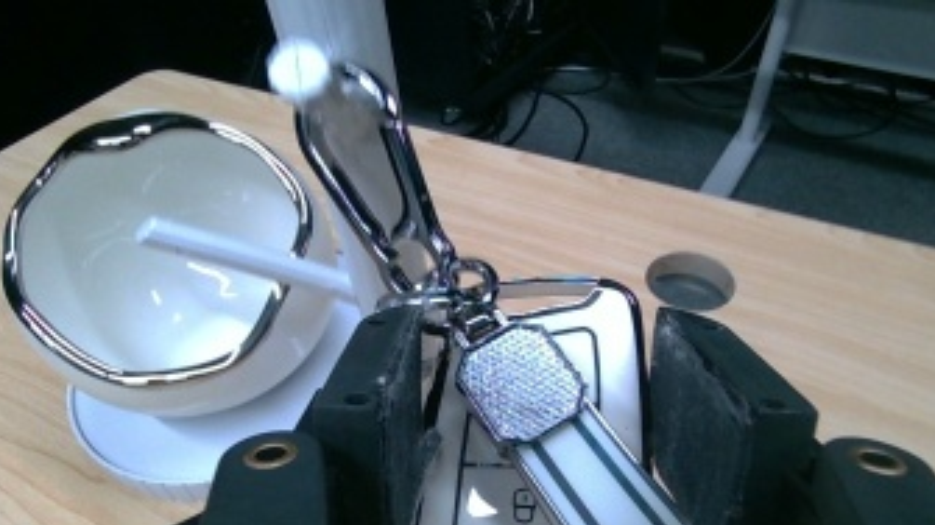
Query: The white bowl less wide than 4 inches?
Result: No.
